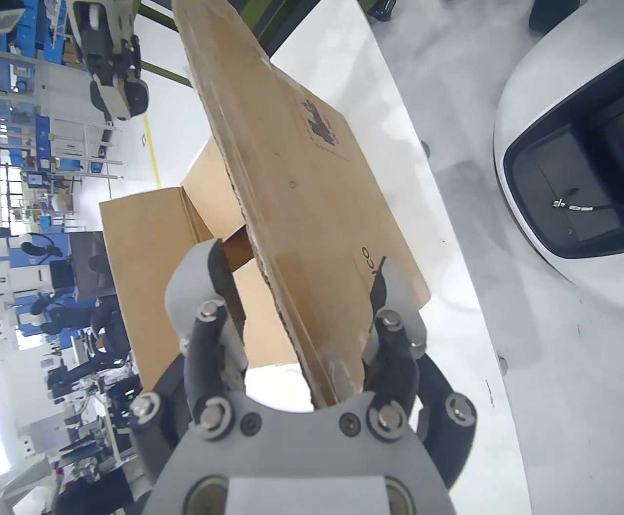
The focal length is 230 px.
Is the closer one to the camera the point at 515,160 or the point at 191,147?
the point at 515,160

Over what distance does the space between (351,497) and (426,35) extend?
1181 millimetres

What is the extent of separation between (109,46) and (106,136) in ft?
15.019

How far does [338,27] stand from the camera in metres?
0.343

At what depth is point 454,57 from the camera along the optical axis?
28.18 inches

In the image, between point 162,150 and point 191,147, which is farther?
point 162,150

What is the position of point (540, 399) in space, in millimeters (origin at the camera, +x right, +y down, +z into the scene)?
(744, 438, 661)

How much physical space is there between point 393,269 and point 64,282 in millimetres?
4220

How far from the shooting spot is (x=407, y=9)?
0.785 metres

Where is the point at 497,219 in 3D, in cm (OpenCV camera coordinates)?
(60.7, -12.7, 70.3)

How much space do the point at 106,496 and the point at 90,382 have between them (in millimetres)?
1489

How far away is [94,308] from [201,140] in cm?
220.1

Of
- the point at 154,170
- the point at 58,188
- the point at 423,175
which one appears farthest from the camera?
the point at 58,188

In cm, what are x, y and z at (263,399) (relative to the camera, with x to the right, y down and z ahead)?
(-9.9, 34.9, 57.4)

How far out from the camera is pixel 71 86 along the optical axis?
2.957 metres

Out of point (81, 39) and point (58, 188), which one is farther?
point (58, 188)

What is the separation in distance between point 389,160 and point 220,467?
0.358 meters

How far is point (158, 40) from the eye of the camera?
2.185 metres

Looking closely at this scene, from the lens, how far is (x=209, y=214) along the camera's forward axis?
1.131 ft

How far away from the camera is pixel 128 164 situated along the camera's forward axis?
9.767ft

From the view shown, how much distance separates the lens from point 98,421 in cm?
233.2

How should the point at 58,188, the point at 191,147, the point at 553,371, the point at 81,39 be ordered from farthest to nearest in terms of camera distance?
the point at 58,188
the point at 191,147
the point at 553,371
the point at 81,39

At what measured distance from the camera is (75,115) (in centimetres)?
289.4
